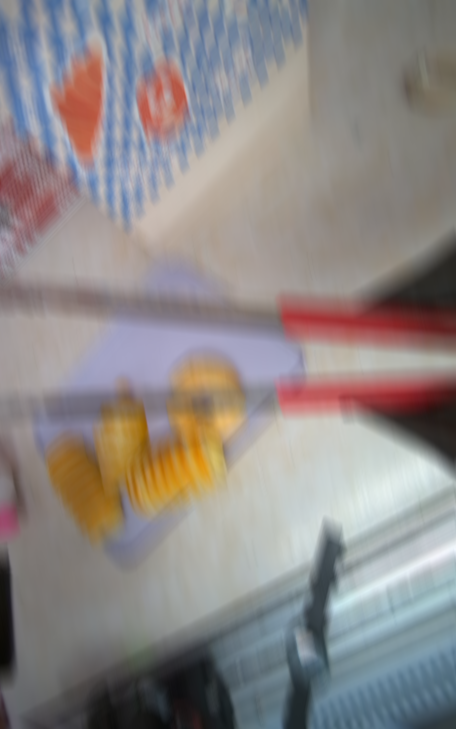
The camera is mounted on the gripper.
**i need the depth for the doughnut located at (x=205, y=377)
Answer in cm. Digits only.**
32.9

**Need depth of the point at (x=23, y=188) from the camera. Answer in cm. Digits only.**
50.3

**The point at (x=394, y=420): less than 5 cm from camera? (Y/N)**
N

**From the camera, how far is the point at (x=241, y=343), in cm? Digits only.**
35.0

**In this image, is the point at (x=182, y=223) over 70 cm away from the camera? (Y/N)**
N

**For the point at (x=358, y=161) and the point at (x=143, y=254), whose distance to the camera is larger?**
point at (x=143, y=254)

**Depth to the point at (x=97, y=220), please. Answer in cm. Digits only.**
47.6

